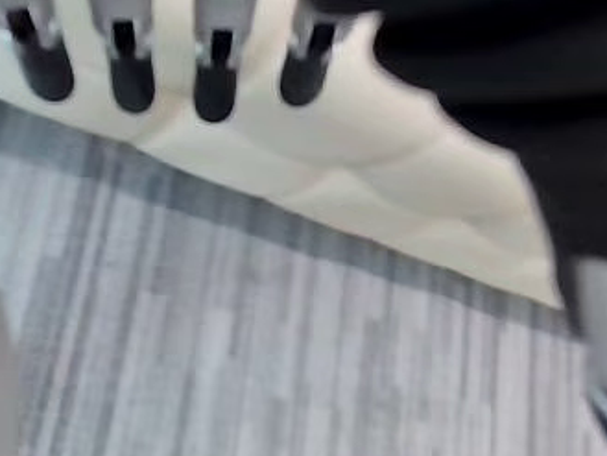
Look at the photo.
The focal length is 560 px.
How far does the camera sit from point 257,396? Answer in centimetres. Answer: 76.7 centimetres
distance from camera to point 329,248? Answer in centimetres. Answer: 88.7 centimetres
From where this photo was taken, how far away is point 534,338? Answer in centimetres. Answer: 120.2 centimetres
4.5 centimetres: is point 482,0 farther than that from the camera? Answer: Yes
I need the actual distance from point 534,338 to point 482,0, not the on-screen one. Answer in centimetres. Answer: 122.6 centimetres
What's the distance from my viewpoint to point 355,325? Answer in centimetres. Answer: 90.2 centimetres
